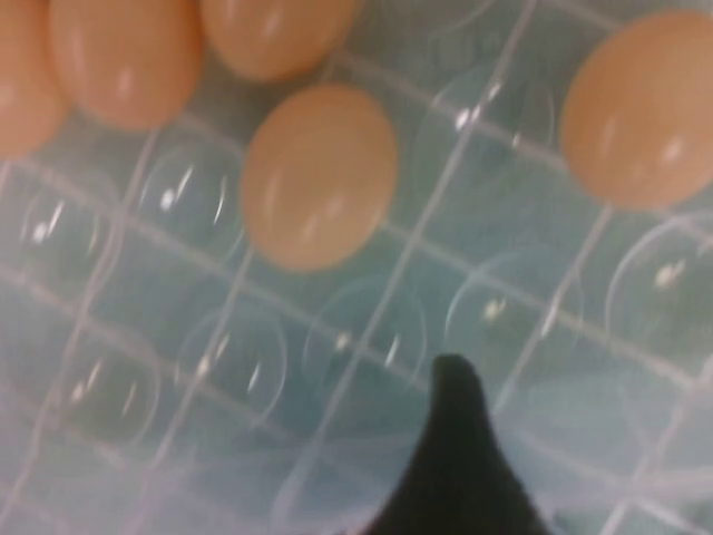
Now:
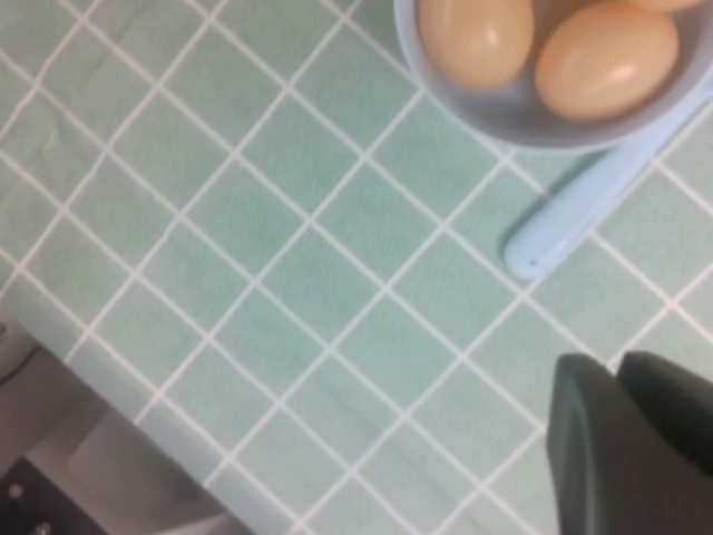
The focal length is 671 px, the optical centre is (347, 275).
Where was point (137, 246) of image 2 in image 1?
out of view
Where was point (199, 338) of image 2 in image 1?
out of view
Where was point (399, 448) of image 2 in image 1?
out of view
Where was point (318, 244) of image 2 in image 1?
out of view
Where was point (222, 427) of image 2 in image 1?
out of view
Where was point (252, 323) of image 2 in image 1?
out of view
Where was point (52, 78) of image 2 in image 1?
out of view
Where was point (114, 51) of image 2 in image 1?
out of view
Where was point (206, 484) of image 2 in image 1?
out of view
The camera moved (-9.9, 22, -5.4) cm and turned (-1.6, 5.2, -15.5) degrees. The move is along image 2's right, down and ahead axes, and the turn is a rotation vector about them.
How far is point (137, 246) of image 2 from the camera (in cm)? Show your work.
Match in image 1: out of view, so can't triangulate
Depth by eye ≈ 33.5 cm
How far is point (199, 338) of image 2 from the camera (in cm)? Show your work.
Match in image 1: out of view, so can't triangulate
Depth by eye ≈ 33.4 cm
